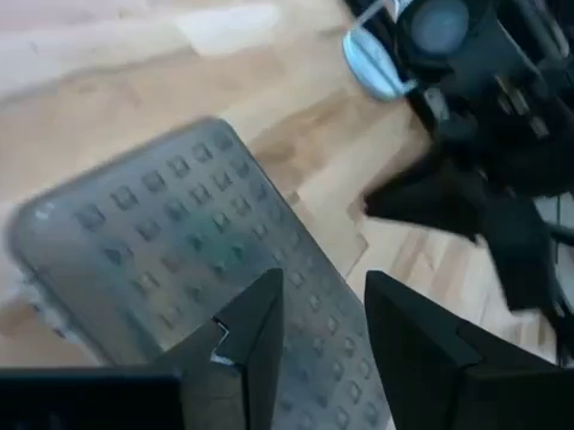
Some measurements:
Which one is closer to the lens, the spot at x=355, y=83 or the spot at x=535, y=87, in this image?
The spot at x=535, y=87.
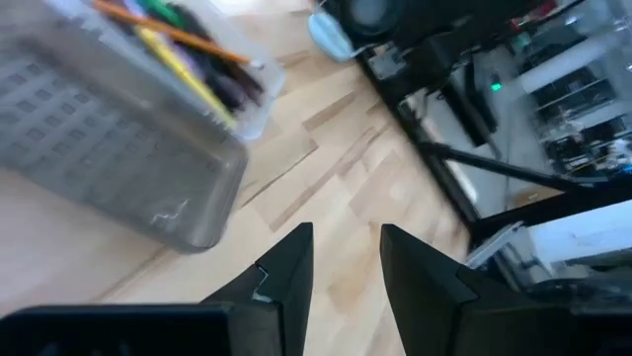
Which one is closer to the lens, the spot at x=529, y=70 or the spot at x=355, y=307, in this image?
The spot at x=355, y=307.
